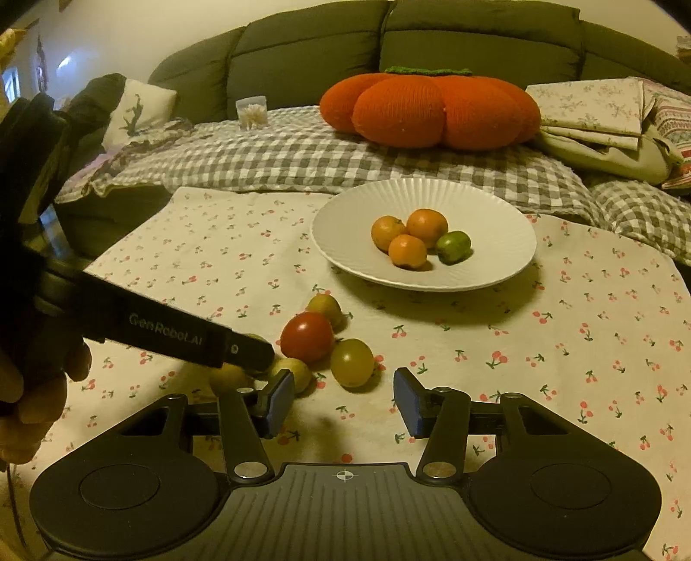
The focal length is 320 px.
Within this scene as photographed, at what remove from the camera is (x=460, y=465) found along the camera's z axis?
5.8 cm

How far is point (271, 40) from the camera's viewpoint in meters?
0.845

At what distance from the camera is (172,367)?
229 millimetres

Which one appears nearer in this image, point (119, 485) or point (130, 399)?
point (119, 485)

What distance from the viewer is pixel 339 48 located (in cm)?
77.1

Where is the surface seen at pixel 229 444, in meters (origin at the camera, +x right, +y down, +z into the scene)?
(-0.027, 0.034, 0.065)

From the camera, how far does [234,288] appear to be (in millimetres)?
302

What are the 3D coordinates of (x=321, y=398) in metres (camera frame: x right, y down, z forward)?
(-0.017, 0.065, 0.203)

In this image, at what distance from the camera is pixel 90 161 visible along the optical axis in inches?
37.81

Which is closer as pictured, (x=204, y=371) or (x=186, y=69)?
(x=204, y=371)

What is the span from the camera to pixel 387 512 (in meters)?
0.046

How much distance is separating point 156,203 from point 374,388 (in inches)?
25.58

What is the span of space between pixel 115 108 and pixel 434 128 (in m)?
1.502

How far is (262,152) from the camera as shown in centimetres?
48.4

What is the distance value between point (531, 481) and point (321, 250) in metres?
0.234

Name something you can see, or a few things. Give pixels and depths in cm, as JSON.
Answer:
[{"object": "checked blanket", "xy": [302, 151], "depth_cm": 46.0}, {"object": "olive-green fruit", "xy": [352, 361], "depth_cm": 20.1}, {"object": "red tomato", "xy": [308, 337], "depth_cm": 21.3}, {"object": "orange pumpkin cushion", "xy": [432, 108], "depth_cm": 35.1}, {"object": "white plate", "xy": [497, 216], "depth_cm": 30.7}]

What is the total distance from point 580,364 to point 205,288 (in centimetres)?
34.6

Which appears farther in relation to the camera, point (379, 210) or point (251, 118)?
point (251, 118)
